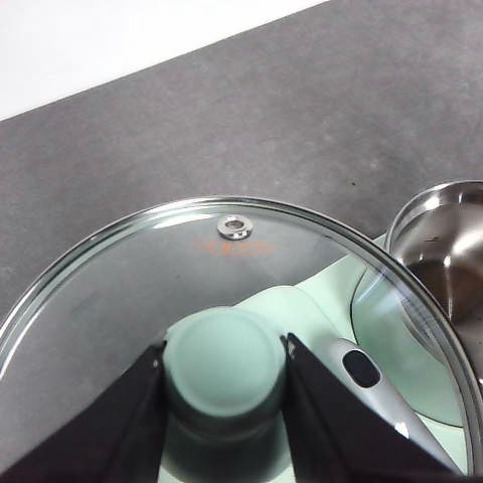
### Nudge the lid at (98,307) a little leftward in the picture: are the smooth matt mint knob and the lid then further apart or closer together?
Further apart

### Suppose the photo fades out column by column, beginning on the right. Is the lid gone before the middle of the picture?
No

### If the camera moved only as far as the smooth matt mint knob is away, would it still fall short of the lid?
Yes

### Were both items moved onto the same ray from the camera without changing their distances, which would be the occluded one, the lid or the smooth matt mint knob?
The lid

